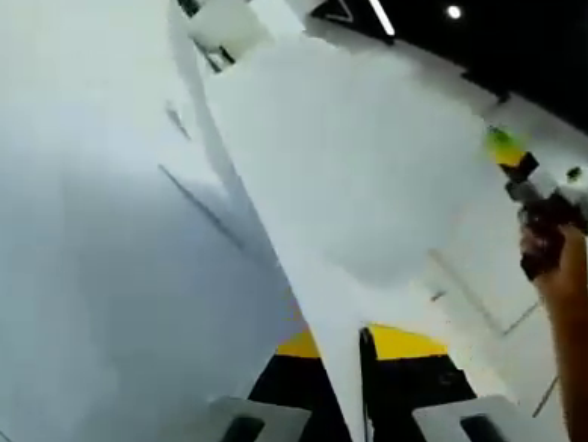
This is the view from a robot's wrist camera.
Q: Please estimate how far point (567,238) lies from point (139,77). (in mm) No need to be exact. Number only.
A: 461
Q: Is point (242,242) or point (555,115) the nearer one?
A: point (242,242)
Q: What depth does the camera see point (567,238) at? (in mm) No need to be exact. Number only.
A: 253
